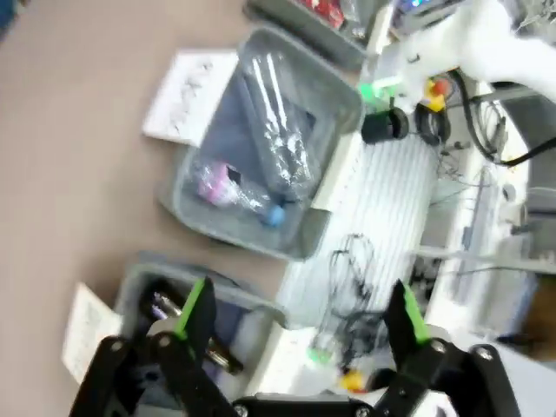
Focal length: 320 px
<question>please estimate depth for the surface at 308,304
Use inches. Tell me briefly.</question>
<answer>The surface at 308,304 sits 27.9 in from the camera.</answer>
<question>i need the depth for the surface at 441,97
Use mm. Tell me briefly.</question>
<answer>The surface at 441,97 sits 826 mm from the camera.</answer>
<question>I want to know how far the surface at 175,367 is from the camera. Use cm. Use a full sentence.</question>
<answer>From the viewpoint of this photo, the surface at 175,367 is 8.6 cm away.</answer>
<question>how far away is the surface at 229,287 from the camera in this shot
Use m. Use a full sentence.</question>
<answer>Measured from the camera, the surface at 229,287 is 0.374 m away.</answer>
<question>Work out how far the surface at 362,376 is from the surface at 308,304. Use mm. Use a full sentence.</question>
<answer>The vector from the surface at 362,376 to the surface at 308,304 has a length of 305 mm.</answer>
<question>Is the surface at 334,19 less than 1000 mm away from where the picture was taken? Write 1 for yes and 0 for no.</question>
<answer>1</answer>
